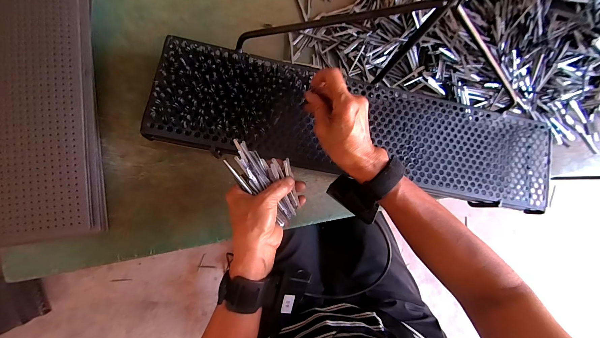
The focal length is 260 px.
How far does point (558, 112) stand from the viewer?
18.92 inches

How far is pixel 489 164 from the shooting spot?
1.315ft

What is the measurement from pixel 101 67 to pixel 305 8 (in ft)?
1.14

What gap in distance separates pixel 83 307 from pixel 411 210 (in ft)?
3.58

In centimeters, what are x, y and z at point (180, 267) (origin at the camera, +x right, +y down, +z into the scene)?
(-41.4, 34.2, 91.0)

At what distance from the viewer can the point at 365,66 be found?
1.486 ft

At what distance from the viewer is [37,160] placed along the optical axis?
0.34 m

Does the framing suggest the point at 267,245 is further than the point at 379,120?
No

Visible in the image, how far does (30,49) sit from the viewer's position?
0.36m

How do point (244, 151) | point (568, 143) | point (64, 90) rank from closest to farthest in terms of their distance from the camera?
1. point (244, 151)
2. point (64, 90)
3. point (568, 143)

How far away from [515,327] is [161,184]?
45.3 centimetres

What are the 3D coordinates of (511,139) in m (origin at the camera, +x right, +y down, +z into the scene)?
(0.329, -0.046, 0.409)

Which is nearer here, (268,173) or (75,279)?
(268,173)

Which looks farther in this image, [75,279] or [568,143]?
[75,279]

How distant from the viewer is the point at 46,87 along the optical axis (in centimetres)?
35.7

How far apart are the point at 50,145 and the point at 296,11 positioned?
425mm

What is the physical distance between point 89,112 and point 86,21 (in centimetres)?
14.1

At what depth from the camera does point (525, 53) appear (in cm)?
44.4

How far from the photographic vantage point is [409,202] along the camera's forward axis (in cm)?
30.1

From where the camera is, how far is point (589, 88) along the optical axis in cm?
47.5

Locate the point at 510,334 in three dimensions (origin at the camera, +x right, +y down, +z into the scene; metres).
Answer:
(0.197, 0.154, 0.246)

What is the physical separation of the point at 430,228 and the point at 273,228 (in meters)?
0.18

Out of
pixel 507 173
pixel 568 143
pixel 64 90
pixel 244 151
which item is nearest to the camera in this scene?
pixel 244 151
